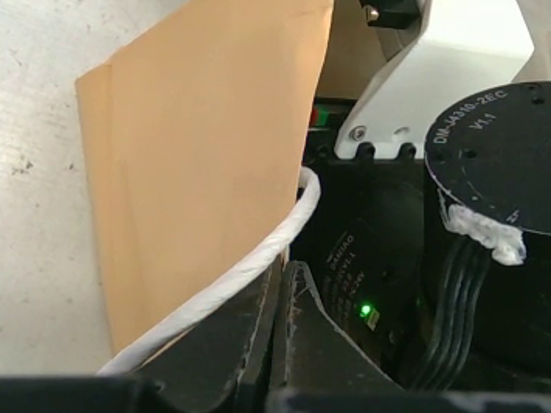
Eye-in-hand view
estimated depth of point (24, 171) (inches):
14
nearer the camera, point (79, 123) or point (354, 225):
point (354, 225)
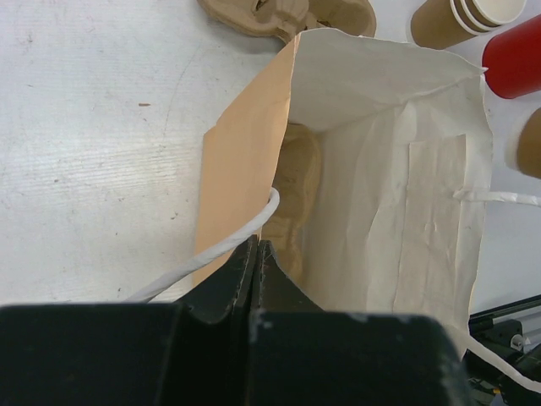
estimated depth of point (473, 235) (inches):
7
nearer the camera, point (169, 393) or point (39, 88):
point (169, 393)
